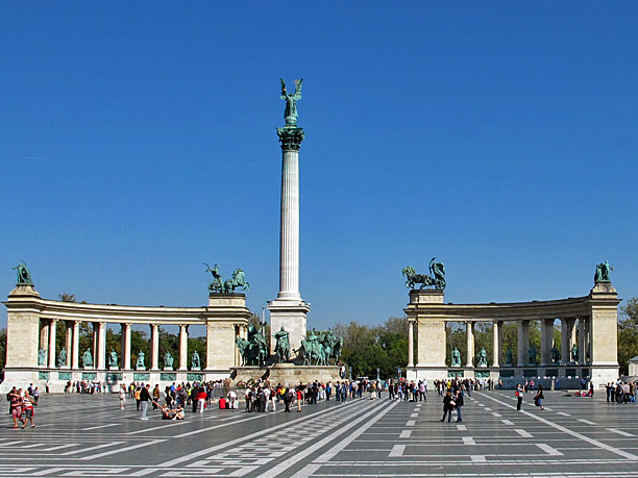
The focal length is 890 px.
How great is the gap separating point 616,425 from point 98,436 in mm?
22917

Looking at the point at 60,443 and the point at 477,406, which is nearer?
the point at 60,443

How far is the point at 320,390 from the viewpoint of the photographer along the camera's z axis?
69661mm

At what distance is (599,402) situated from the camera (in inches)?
2612

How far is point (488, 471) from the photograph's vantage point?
2264cm

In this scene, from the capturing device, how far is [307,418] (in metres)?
45.9

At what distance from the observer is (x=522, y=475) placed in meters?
21.7

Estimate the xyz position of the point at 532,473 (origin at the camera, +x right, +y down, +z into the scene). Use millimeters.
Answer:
(5300, 5837, 22130)

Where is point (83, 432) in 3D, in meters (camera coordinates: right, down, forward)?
(-9.73, 8.03, 36.67)

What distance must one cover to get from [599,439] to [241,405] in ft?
111

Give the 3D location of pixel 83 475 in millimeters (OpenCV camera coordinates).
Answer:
(-5816, 5859, 21916)

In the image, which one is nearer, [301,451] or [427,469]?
[427,469]

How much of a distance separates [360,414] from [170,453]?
2322 cm

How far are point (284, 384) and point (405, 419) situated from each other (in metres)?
31.5

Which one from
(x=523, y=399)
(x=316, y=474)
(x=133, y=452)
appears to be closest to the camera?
(x=316, y=474)

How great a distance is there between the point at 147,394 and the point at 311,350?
33.5 metres

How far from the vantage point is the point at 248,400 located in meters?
52.7

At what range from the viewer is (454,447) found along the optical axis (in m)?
29.5

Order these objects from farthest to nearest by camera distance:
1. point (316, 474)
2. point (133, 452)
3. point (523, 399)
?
1. point (523, 399)
2. point (133, 452)
3. point (316, 474)

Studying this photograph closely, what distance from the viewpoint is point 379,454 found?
27.3 meters

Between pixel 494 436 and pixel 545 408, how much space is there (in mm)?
23727

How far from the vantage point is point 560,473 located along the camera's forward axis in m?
22.1

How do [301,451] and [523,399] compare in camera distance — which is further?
[523,399]
